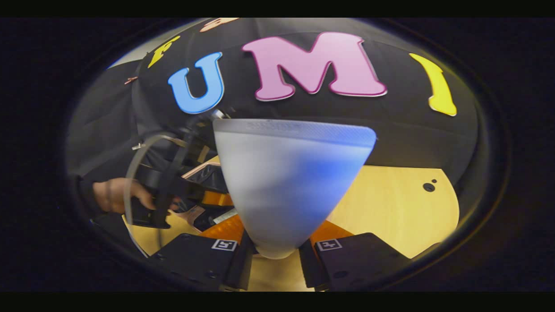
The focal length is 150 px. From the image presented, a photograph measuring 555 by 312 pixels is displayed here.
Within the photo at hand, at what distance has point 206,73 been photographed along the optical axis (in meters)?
0.382

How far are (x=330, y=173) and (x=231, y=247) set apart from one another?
73 mm

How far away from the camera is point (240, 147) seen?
47 millimetres

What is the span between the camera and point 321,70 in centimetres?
29.0

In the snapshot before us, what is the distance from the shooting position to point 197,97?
451mm

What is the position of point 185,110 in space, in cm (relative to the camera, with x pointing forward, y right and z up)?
(48.4, -38.3, 22.0)

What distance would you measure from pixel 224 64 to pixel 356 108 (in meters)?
0.426

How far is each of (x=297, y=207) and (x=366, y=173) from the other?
0.452 m

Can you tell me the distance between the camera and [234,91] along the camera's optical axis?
1.332ft

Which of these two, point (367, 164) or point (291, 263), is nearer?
point (291, 263)

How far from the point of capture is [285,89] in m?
0.357

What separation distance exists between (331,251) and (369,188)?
0.371m

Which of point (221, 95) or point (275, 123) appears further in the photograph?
point (221, 95)

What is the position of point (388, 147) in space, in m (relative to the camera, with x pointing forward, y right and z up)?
(0.352, 0.350, 0.031)

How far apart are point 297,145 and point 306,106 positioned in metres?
0.371

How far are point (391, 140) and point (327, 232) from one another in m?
0.410

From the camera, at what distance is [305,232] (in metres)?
0.068

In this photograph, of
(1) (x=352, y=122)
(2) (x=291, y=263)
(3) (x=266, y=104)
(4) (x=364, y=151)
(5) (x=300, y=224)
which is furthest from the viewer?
(3) (x=266, y=104)

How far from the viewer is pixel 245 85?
0.383 meters

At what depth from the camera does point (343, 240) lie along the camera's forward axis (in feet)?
0.231

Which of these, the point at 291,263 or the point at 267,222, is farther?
the point at 291,263

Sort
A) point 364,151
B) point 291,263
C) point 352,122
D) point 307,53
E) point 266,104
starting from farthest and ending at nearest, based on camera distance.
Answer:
1. point 266,104
2. point 352,122
3. point 307,53
4. point 291,263
5. point 364,151

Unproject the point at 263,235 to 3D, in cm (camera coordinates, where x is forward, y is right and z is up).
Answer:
(7.5, -0.8, -5.5)
